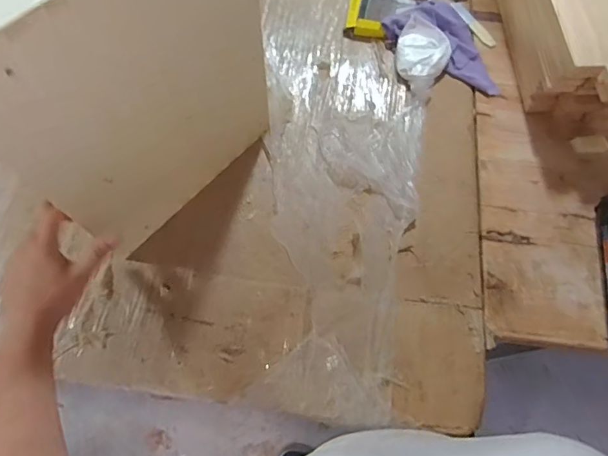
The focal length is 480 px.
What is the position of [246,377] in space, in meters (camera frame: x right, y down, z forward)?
(-0.067, 0.174, 0.595)

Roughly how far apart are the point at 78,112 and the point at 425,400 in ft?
1.593

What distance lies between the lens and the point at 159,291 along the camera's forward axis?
62.3 centimetres

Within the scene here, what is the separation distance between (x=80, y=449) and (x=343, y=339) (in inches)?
36.34

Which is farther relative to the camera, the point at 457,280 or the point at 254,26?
the point at 457,280

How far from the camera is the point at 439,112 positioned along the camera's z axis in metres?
0.715

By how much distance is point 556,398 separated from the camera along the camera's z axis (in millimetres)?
1334

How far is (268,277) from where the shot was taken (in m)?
0.634

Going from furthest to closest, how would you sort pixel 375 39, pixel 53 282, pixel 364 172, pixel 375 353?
1. pixel 375 39
2. pixel 364 172
3. pixel 375 353
4. pixel 53 282

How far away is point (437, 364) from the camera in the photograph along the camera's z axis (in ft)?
1.960

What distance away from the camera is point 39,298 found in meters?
0.457

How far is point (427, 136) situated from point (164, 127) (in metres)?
0.390

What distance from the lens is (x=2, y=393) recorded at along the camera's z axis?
420mm

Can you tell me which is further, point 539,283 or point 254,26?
point 539,283

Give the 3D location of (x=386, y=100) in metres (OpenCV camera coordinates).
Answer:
(0.129, -0.200, 0.717)

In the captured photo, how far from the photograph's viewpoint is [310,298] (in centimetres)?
62.7

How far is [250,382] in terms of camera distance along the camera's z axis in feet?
1.946

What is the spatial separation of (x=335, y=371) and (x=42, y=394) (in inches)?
12.22

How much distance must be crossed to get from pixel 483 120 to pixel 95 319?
61.1 centimetres

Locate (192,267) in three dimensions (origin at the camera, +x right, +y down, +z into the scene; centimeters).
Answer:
(-14.6, 4.9, 63.6)

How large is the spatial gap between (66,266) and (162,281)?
16.3 cm

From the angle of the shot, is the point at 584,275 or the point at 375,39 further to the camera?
the point at 375,39

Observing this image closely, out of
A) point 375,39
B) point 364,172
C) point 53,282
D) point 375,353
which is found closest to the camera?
point 53,282
